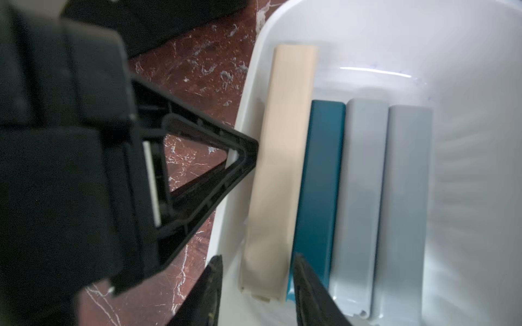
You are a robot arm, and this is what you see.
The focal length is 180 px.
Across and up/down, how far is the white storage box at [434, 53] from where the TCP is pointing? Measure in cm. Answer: 12.9 cm right / 9.4 cm up.
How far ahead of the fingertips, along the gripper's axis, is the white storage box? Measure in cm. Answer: Roughly 9.1 cm.
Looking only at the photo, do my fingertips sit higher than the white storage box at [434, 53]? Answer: No.
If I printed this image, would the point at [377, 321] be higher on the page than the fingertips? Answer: No.
